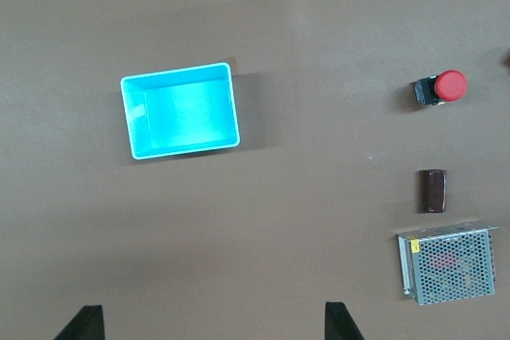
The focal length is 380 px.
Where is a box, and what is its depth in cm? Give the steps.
Pixel: (180, 110)
Edges: (126, 120), (234, 103)
Size in the image = √((234 - 126)² + (120 - 103)²) = 109 px
Actual size ≈ 15.5 cm
Depth = focal length × actual size / size in the image = 380 × 15.5 / 109 = 54.0 cm
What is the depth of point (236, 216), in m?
0.575
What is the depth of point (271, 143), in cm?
56.0
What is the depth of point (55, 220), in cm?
58.5
